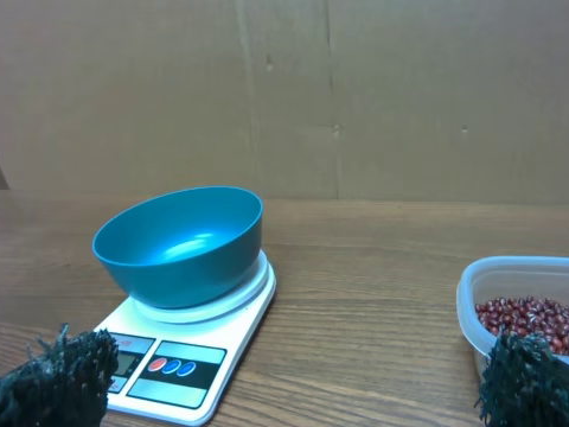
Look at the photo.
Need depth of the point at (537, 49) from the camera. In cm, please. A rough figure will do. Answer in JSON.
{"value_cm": 47}

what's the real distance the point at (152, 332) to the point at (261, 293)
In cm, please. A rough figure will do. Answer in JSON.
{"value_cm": 11}

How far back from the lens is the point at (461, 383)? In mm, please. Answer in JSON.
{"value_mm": 293}

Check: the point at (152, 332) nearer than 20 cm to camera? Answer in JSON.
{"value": false}

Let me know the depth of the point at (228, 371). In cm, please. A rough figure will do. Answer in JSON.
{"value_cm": 32}

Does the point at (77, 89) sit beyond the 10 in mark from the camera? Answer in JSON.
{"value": true}

